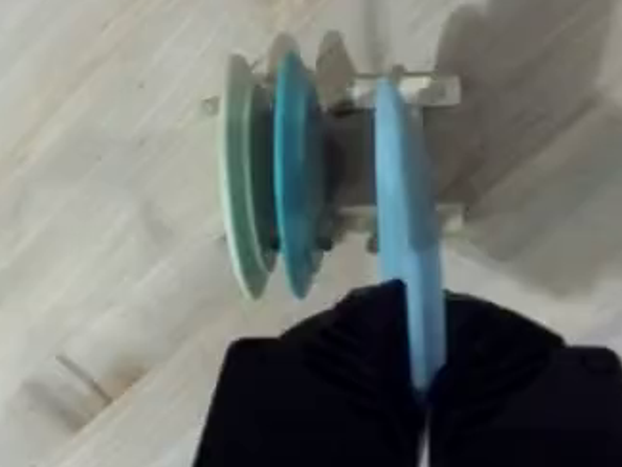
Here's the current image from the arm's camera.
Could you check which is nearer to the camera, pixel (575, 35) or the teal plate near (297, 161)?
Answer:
It's the teal plate near (297, 161).
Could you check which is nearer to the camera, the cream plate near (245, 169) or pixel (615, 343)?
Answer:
It's the cream plate near (245, 169).
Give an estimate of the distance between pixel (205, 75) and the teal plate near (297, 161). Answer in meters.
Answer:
~0.139 m
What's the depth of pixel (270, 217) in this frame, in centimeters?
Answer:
The depth is 31.7 cm.
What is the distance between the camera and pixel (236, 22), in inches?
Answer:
Depth: 15.4 in.
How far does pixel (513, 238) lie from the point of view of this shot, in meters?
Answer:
It's 0.382 m away.
